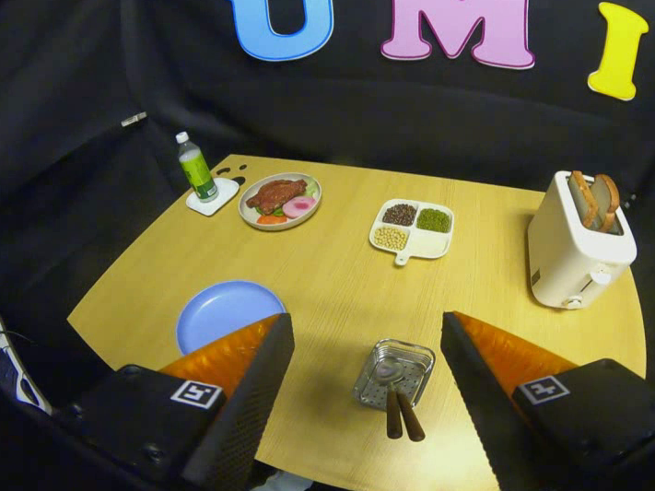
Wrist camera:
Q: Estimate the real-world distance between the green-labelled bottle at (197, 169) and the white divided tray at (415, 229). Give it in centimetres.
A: 55.8
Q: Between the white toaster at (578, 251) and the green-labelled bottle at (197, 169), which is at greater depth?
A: green-labelled bottle
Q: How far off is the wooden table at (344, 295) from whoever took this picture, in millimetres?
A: 488
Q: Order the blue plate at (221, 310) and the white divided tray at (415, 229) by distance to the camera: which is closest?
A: blue plate
